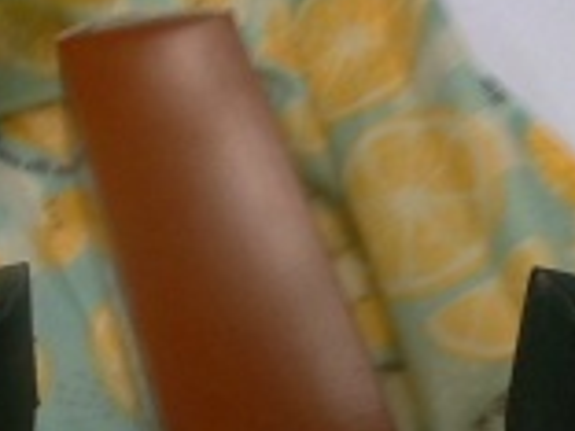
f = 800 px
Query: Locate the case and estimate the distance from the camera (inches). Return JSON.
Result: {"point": [208, 178], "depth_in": 7.6}
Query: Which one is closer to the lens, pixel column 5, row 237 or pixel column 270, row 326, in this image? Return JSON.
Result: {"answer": "pixel column 270, row 326"}
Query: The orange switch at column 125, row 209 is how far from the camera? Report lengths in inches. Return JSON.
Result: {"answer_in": null}
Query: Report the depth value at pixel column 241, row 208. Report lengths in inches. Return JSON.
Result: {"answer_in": 7.5}
